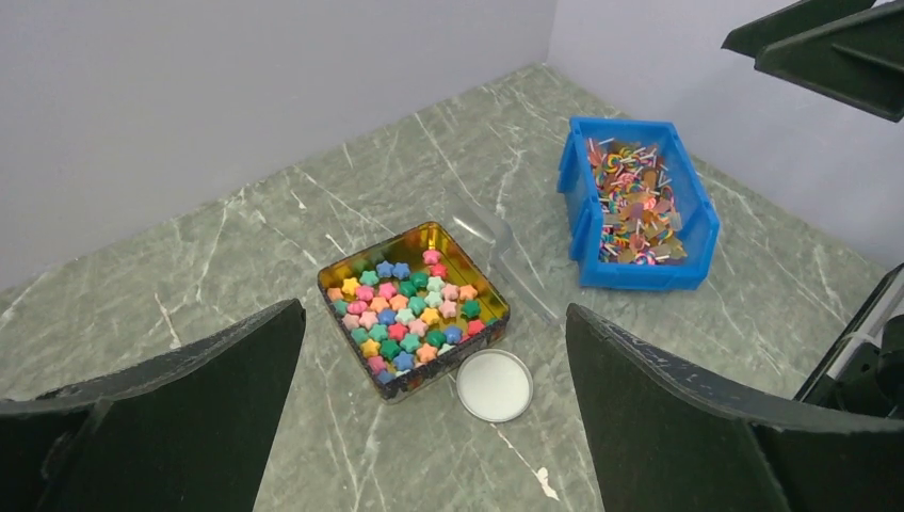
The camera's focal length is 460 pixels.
Q1. Let's figure out how wide the white round lid is. (in inches)
A1. About 3.4 inches

Q2. Guess how far the white round lid is from the lens. (in inches)
A2. About 20.5 inches

